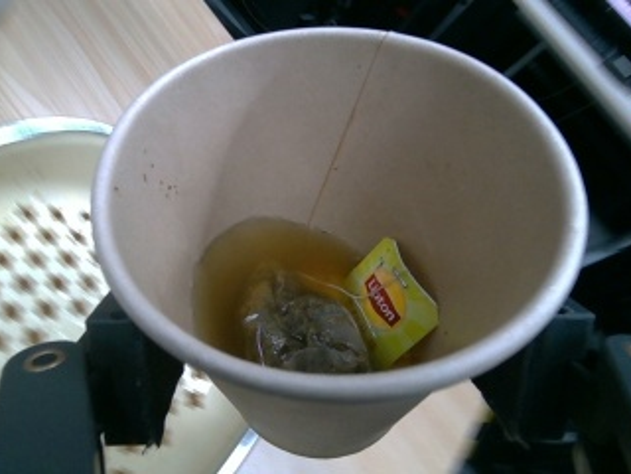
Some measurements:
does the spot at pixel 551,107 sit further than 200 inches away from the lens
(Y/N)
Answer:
N
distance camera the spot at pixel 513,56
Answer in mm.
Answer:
1828 millimetres
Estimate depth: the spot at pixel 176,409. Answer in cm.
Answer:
16.0 centimetres
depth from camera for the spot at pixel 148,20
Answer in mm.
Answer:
424 millimetres
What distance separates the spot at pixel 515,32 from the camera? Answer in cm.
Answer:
181.4 centimetres
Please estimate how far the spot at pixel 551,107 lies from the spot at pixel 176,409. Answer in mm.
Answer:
2002 millimetres
